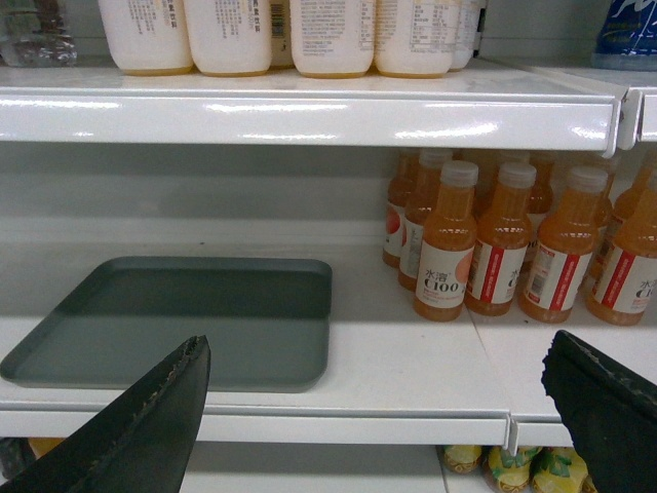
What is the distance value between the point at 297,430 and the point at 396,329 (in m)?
0.176

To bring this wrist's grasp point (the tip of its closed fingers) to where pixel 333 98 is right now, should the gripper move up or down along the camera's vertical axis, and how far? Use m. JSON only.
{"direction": "up", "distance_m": 0.126}

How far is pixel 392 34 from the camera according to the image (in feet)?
0.996

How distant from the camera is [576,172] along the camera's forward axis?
1.521 ft

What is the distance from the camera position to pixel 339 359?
457mm

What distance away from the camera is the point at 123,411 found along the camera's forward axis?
72 mm

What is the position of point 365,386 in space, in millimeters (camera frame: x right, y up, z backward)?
(33, -134, -423)

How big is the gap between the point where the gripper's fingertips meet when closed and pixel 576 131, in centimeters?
24.7

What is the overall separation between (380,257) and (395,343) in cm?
19.4

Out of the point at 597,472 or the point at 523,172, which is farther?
the point at 523,172

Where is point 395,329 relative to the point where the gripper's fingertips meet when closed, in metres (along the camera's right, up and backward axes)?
(0.067, -0.066, -0.404)

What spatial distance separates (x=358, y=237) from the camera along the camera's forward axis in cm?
67.4

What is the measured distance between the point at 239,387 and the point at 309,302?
16.5cm

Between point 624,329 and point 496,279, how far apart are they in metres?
0.180

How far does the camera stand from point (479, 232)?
1.616 feet

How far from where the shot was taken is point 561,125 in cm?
26.5

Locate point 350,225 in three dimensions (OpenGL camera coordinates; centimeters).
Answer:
(2.6, 5.1, -66.4)

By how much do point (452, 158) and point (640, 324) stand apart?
32.8cm

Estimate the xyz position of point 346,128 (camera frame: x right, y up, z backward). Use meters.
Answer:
(0.008, 0.085, -0.269)

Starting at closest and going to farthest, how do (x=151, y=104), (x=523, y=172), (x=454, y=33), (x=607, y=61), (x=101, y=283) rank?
(x=151, y=104), (x=454, y=33), (x=607, y=61), (x=523, y=172), (x=101, y=283)

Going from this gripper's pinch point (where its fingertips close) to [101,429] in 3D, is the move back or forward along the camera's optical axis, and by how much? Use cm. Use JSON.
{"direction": "back", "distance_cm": 3.3}

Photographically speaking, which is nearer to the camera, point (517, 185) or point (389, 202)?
point (517, 185)

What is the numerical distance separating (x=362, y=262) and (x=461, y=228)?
0.202 m

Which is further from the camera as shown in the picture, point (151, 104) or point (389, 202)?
point (389, 202)

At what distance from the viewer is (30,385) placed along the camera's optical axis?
0.419 m

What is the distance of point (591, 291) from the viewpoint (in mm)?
539

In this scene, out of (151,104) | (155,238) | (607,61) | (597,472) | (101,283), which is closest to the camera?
(597,472)
